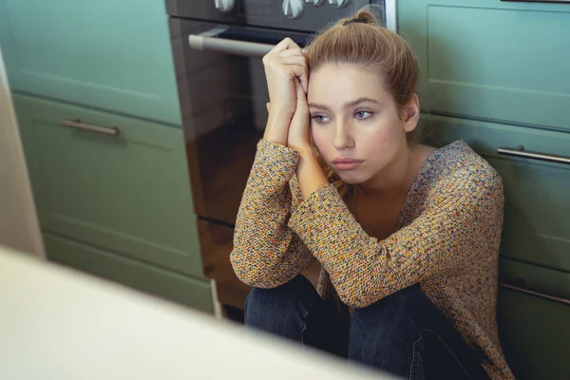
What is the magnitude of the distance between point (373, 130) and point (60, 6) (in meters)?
0.92

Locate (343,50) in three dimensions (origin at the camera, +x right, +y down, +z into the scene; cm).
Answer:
(9, -23, 128)

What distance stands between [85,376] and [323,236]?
77cm

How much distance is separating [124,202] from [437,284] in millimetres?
930

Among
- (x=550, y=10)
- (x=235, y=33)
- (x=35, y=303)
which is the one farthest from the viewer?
(x=235, y=33)

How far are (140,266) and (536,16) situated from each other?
1.21 meters

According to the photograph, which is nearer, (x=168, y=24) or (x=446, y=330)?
(x=446, y=330)

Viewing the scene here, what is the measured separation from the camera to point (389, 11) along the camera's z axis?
138 centimetres

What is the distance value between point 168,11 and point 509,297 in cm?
89

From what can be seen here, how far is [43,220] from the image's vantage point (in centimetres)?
221

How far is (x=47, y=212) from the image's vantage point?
7.16ft

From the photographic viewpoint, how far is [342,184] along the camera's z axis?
146cm

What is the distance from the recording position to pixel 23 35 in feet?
6.34

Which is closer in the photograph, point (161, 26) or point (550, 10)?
point (550, 10)

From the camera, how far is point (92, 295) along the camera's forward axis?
0.55 meters

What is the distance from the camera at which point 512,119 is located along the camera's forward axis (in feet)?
4.42

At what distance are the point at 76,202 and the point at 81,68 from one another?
40 cm

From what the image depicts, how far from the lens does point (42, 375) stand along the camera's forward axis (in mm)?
504

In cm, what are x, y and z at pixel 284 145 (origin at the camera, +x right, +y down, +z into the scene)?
(0, -7, 133)

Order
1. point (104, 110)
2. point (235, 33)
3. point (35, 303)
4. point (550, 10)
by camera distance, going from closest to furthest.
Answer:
point (35, 303) → point (550, 10) → point (235, 33) → point (104, 110)

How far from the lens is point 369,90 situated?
4.17 feet

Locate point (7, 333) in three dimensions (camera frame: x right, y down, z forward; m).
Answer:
(-0.19, 0.10, 0.54)

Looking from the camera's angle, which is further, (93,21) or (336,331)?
(93,21)
